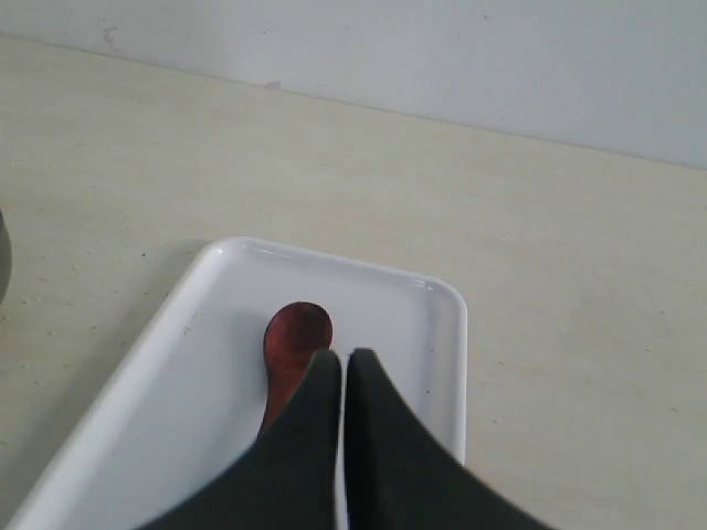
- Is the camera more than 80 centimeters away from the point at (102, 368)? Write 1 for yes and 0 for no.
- 0
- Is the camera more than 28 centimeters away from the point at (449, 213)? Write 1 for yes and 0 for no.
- 1
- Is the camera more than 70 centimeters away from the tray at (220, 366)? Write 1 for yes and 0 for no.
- 0
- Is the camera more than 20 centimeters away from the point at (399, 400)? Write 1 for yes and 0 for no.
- 0
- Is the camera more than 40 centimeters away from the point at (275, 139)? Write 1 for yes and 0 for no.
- 1
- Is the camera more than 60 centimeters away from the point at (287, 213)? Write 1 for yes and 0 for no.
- 0
